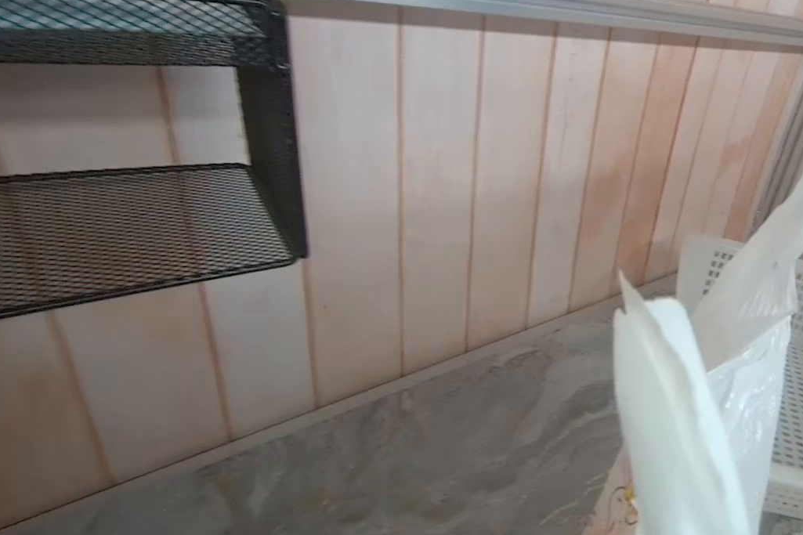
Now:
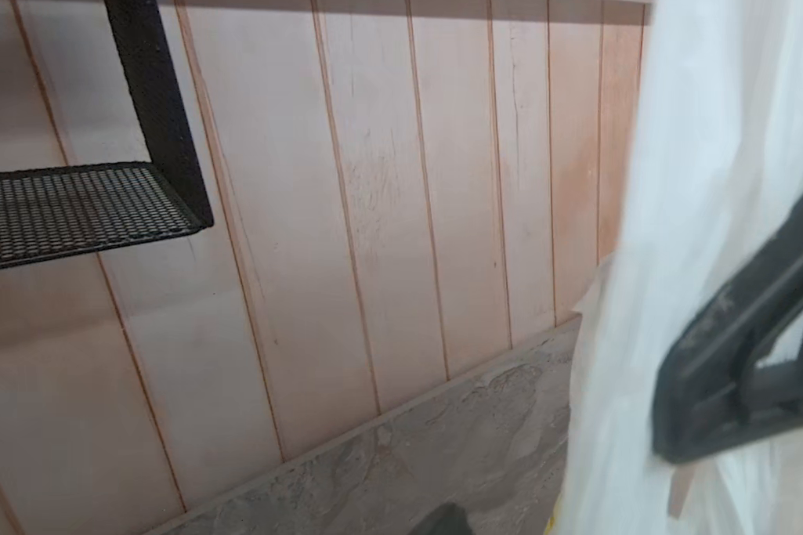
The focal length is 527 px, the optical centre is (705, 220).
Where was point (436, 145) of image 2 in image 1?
[488, 146]
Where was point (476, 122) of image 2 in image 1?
[527, 128]
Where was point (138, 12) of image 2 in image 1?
[271, 80]
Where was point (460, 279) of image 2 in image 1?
[490, 264]
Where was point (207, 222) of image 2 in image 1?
[303, 252]
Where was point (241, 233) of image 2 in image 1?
[309, 214]
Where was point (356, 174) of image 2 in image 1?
[414, 168]
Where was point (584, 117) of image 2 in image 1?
[627, 127]
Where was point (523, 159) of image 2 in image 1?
[564, 163]
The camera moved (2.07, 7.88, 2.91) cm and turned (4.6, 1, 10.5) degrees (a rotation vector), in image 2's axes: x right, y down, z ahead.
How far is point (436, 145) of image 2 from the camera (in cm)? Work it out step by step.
Same point in image 1: (488, 146)
Lens distortion: small
Corrected for the turn = (488, 146) rotated by (-4.6, -1, -10.5) degrees = (472, 230)
Shift in y = 230 - 145 = 85 px
Pixels from centre = 230 - 220 = 10 px
Depth = (focal length * move down - pixels from centre * move ahead) / shift = (527 * 7.88 - 10 * 2.91) / 85 = (4152.76 - 29.1) / 85 = 4123.66 / 85 = 48.5 cm
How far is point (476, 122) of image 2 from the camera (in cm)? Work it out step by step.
Same point in image 1: (527, 128)
Lens distortion: small
Corrected for the turn = (527, 128) rotated by (-4.6, -1, -10.5) degrees = (508, 205)
Shift in y = 205 - 122 = 83 px
Pixels from centre = 205 - 220 = -15 px
Depth = (focal length * move down - pixels from centre * move ahead) / shift = (527 * 7.88 - (-15) * 2.91) / 83 = (4152.76 - (-43.65)) / 83 = 4196.41 / 83 = 50.6 cm
